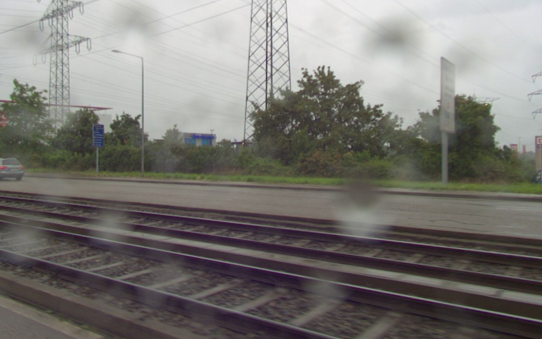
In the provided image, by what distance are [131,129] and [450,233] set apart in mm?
53108

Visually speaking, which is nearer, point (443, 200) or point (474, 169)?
point (443, 200)

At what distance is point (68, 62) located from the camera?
69.2 metres

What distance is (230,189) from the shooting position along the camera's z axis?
23.3m

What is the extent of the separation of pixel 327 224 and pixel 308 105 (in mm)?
27031

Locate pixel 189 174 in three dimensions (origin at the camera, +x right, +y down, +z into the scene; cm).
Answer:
(-617, 35, 3483)

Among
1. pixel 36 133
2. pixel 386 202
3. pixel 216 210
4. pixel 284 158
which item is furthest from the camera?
pixel 36 133

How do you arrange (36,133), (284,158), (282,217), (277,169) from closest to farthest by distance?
(282,217)
(277,169)
(284,158)
(36,133)

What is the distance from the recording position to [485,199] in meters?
17.7

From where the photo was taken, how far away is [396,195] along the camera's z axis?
1934 centimetres

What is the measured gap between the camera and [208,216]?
1150cm

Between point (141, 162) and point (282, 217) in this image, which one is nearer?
point (282, 217)

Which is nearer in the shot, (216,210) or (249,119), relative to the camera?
(216,210)

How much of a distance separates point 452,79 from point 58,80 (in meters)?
62.0

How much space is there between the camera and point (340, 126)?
35.9m

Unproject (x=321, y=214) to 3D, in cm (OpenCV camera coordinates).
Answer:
(130, 114, 1235)

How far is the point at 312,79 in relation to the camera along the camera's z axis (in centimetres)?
3782

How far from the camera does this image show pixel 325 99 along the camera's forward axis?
3909 centimetres

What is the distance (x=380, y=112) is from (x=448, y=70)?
1584 cm

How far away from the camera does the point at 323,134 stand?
42223 mm

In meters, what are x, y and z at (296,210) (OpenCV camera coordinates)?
(0.71, 1.13, 13.51)

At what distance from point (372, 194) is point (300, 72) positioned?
1994cm

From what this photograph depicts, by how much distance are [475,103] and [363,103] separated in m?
9.75
